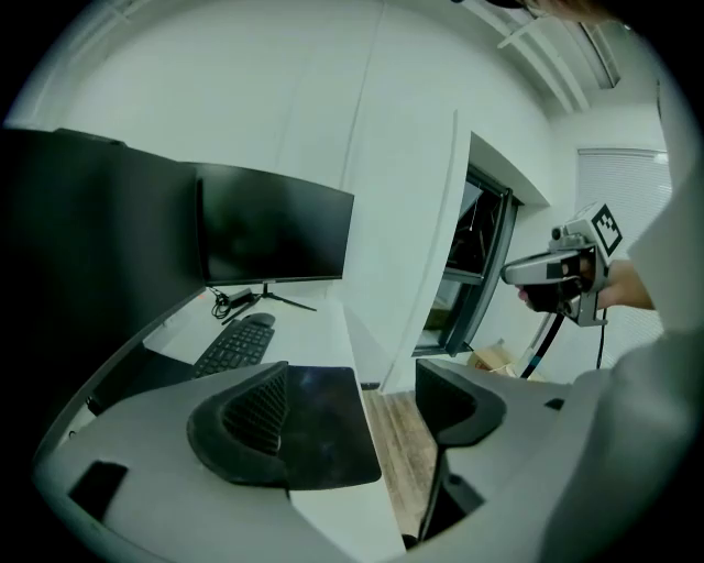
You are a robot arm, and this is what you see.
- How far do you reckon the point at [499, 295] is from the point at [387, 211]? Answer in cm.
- 166.8 cm
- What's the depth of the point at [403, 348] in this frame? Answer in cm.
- 96.3 cm
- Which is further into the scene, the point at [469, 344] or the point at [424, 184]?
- the point at [469, 344]
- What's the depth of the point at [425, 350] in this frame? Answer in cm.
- 155.6 cm
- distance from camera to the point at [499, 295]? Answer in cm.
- 144.0 cm
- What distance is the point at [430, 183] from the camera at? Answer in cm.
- 68.2 cm
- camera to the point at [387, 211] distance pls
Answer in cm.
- 70.0 cm
